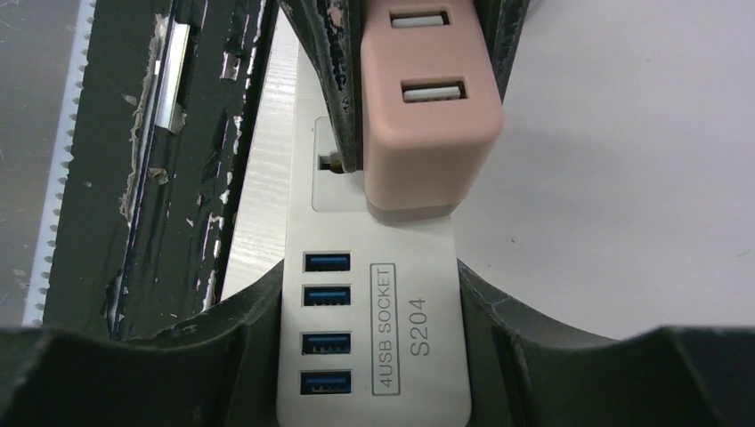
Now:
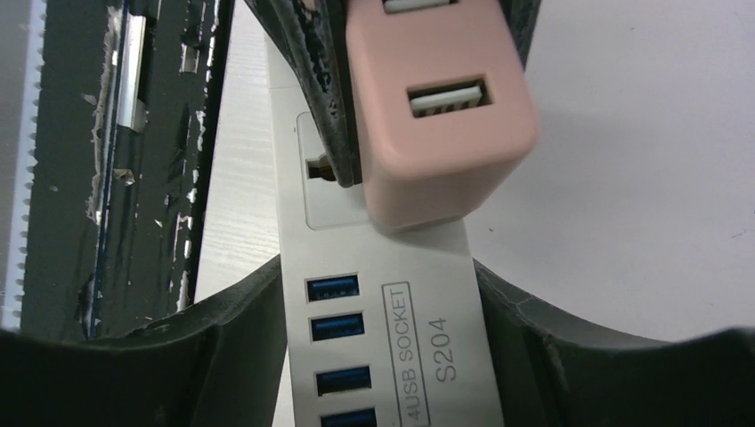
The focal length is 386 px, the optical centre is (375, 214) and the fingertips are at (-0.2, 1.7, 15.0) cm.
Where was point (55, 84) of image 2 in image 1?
[97, 84]
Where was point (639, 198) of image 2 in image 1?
[644, 216]
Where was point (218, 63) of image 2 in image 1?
[258, 72]
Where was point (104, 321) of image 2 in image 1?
[128, 317]
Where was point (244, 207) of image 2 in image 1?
[274, 210]
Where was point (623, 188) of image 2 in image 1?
[629, 206]
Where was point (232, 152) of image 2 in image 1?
[267, 157]
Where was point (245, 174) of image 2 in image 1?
[278, 178]
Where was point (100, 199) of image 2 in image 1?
[133, 196]
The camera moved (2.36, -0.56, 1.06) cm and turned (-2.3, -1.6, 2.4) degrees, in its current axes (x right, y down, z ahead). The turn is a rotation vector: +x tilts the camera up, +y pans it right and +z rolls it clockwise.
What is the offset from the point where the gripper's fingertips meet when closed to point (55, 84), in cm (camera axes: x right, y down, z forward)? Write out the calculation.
In image 1: (97, 84)
Lens distortion: small
With the camera's turn undone = (97, 84) rotated by (2.3, 1.6, -2.4) degrees = (104, 81)
Shift in x = 104 - 55 = 49 px
Pixels from centre = 104 - 375 = -271 px
Depth = (focal length * move right - pixels from centre * move ahead) / shift = (386 * 2.36 - (-271) * 1.06) / 49 = (910.96 - (-287.26)) / 49 = 1198.22 / 49 = 24.5 cm
Right of the camera: about -20.5 cm
Down from the camera: about -8.4 cm
Offset = (right, down, depth) - fingertips = (-20.5, -8.4, 24.5) - (-0.2, 1.7, 15.0) = (-20.3, -10.1, 9.5) cm
Would the fingertips close on that exact spot? no
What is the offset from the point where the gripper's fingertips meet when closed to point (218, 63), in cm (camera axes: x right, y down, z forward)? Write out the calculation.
In image 1: (258, 72)
Lens distortion: small
With the camera's turn undone = (258, 72) rotated by (2.3, 1.6, -2.4) degrees = (262, 60)
Shift in x = 262 - 218 = 44 px
Pixels from centre = 262 - 375 = -113 px
Depth = (focal length * move right - pixels from centre * move ahead) / shift = (386 * 2.36 - (-113) * 1.06) / 44 = (910.96 - (-119.78)) / 44 = 1030.74 / 44 = 23.4 cm
Right of the camera: about -9.6 cm
Down from the camera: about -9.3 cm
Offset = (right, down, depth) - fingertips = (-9.6, -9.3, 23.4) - (-0.2, 1.7, 15.0) = (-9.4, -11.0, 8.4) cm
Would the fingertips close on that exact spot? no
